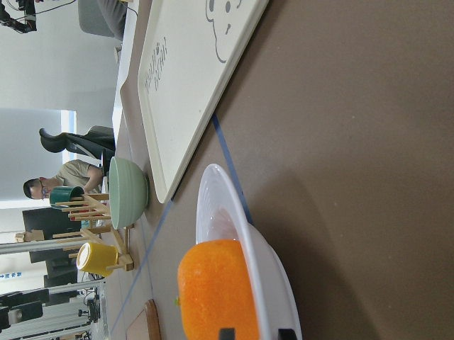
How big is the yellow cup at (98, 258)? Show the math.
Physical size ≈ 9.3 cm
Edges: (78, 253), (116, 263)
Apparent size = √((116 − 78)² + (263 − 253)²) = 39 px
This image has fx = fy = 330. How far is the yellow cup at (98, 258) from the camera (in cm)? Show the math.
Distance = focal length × physical size ÷ apparent size = 330 × 9.3 ÷ 39 = 78.7 cm
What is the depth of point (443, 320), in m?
0.134
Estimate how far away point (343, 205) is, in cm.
18.1
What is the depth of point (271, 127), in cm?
24.3
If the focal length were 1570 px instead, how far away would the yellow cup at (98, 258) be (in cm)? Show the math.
Distance = focal length × physical size ÷ apparent size = 1570 × 9.3 ÷ 39 = 374.4 cm
